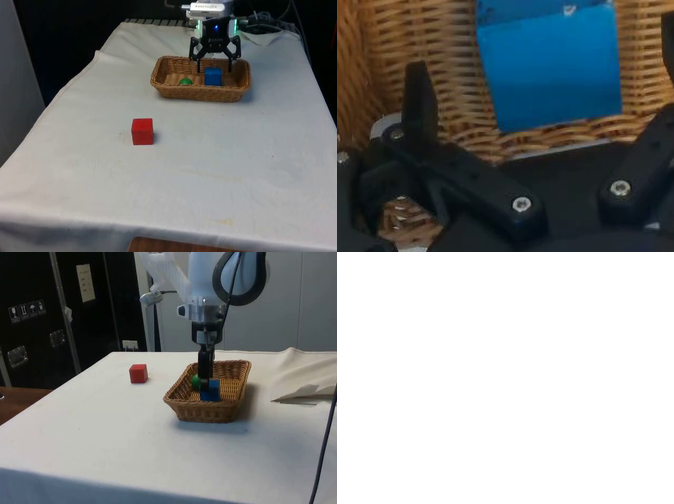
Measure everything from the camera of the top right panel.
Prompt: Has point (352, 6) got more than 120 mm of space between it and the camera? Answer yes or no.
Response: Yes

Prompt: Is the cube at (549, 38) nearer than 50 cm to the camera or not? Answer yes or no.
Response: Yes

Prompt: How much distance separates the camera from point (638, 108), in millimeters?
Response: Approx. 329 mm

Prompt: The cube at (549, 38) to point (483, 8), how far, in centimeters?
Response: Approx. 3.0 cm

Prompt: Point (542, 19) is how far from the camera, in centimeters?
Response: Approx. 22.6 cm

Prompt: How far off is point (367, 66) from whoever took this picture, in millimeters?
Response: Approx. 307 mm

